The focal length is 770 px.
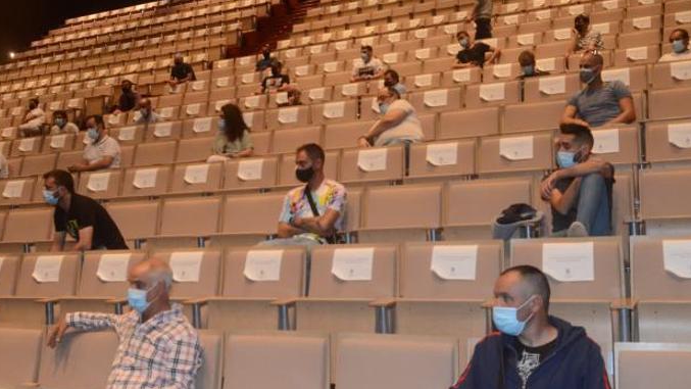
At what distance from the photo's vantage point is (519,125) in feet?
17.7

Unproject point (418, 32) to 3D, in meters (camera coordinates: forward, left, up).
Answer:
(9.11, -0.87, 1.92)

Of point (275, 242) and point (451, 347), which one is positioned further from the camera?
point (275, 242)

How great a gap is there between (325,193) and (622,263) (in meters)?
1.75

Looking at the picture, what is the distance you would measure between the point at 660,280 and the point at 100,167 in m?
4.79

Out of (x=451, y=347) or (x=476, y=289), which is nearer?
(x=451, y=347)

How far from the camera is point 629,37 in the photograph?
22.6 feet

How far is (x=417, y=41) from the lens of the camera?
340 inches

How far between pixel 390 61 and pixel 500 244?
5.34m

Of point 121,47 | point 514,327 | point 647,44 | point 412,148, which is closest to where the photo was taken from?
point 514,327

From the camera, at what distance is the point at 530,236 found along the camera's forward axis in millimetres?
3658

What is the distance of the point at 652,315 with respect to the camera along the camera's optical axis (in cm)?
277

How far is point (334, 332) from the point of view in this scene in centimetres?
310

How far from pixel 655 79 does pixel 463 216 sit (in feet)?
7.83

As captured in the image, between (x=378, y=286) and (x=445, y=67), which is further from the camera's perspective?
(x=445, y=67)

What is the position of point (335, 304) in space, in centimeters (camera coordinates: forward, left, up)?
(324, 4, -46)

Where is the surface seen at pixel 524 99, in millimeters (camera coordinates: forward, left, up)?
(5988, -1381, 734)

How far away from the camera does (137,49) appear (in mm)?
13264

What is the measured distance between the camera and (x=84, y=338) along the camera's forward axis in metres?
2.97

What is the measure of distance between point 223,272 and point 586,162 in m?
1.80

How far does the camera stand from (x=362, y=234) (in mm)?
4146

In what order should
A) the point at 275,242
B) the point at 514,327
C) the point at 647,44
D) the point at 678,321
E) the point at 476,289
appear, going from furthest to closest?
the point at 647,44, the point at 275,242, the point at 476,289, the point at 678,321, the point at 514,327

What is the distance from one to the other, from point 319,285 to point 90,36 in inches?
519
